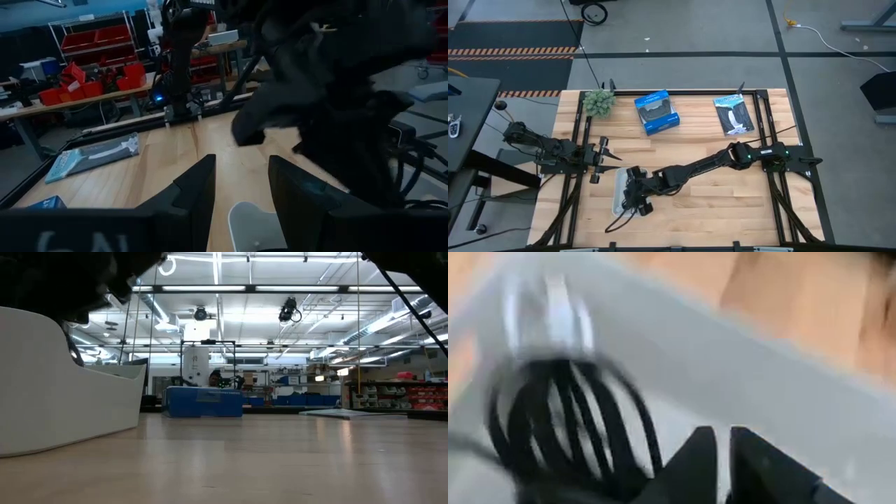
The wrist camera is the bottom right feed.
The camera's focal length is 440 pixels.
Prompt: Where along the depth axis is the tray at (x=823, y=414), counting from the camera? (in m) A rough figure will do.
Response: 0.23 meters.

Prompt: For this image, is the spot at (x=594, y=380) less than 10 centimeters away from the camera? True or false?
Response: False.

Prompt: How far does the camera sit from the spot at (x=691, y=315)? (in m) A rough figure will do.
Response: 0.23 meters.

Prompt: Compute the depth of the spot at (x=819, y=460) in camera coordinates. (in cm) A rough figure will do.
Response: 24 centimeters.

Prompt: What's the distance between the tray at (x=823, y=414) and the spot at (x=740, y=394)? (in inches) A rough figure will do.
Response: 2 inches.

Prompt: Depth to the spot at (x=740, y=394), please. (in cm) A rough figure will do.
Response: 23 centimeters.

